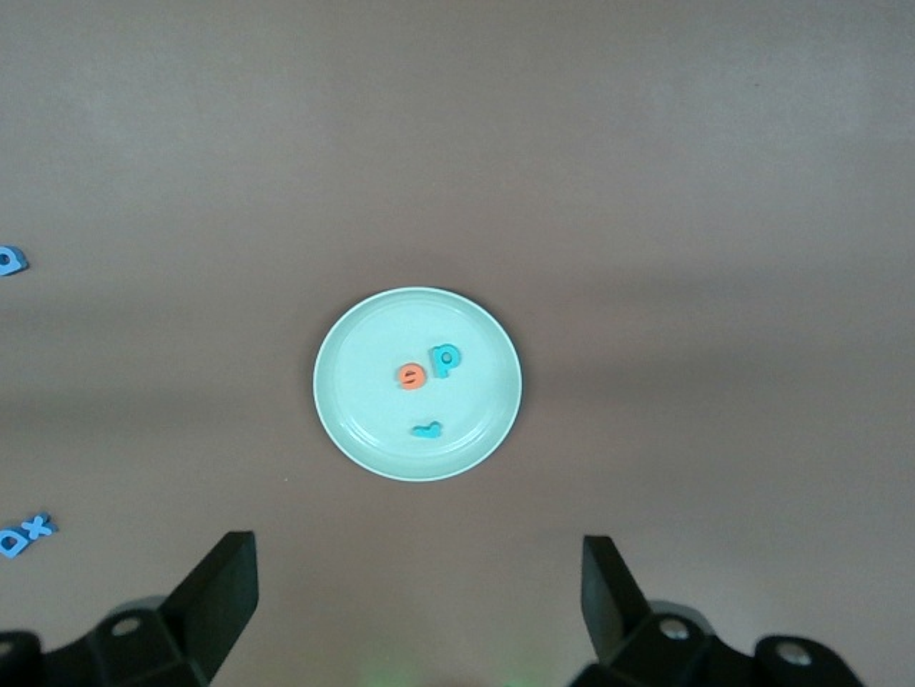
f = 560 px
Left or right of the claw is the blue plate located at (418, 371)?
left

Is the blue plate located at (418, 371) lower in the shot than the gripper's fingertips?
no

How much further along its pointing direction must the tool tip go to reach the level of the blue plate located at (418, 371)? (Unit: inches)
15.0

